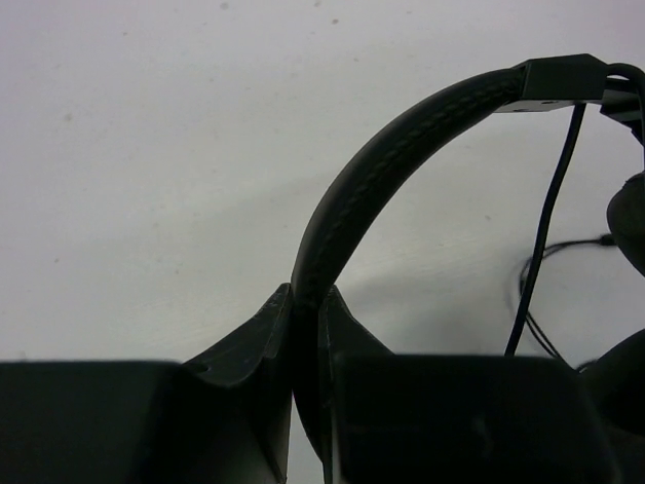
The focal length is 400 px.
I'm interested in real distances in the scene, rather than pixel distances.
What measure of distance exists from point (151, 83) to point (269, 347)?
0.356m

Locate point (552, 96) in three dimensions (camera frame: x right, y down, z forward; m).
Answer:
(0.061, -0.038, 0.105)

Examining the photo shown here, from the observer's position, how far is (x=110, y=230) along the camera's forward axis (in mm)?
331

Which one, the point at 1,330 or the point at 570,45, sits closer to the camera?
the point at 1,330

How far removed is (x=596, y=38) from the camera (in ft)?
1.206

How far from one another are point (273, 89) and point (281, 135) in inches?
1.83

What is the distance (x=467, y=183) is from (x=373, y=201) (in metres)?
0.253

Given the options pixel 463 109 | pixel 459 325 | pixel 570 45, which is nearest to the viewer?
pixel 463 109

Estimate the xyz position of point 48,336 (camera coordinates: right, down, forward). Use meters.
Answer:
(-0.214, 0.074, 0.309)

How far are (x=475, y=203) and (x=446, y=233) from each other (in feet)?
0.118

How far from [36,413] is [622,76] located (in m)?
0.140

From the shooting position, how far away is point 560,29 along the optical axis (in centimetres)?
37.1

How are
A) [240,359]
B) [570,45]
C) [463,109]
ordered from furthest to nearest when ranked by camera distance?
[570,45] → [463,109] → [240,359]

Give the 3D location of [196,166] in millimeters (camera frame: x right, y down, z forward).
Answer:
(-108, -64, 344)

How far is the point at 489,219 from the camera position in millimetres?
325

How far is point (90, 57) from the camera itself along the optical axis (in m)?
0.377

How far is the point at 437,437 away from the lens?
30mm

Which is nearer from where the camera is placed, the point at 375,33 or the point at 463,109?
the point at 463,109

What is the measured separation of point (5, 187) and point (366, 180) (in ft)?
1.221

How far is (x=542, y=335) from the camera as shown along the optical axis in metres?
0.301

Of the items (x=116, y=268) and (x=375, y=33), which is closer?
(x=116, y=268)

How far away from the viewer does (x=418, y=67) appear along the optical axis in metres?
0.364

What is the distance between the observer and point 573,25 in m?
0.372
